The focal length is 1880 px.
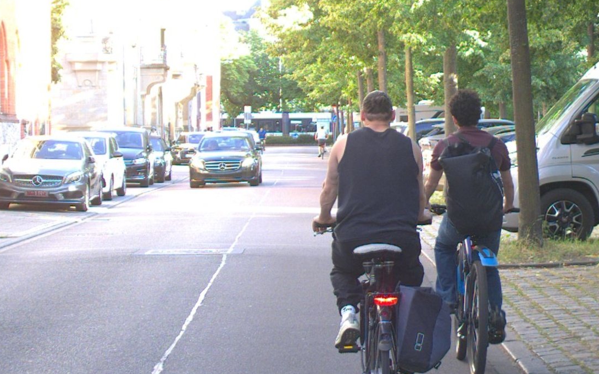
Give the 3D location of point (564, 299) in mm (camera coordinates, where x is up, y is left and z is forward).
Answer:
(-960, -2282, 16185)

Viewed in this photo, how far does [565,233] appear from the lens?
2210 centimetres

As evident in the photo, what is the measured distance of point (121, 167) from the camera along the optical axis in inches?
1644

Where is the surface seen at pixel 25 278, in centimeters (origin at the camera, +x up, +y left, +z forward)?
(-94, 283, 1957)

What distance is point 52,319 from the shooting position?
15.5 m

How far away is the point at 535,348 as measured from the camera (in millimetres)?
13166

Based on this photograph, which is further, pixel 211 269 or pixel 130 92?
pixel 130 92

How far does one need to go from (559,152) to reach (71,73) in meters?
45.1

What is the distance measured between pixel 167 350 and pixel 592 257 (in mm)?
7783

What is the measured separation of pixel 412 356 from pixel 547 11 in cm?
1334

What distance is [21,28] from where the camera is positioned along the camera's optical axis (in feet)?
162

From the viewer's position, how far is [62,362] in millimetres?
12712

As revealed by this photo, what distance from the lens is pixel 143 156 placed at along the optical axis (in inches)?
2018

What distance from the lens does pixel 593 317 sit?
1473cm

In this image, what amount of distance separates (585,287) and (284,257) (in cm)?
513

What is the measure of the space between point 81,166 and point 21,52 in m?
13.8

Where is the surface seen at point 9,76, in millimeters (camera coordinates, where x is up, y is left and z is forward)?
(2729, 7215, 47108)

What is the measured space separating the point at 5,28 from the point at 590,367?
36.4 meters

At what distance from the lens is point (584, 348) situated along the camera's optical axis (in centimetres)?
1287
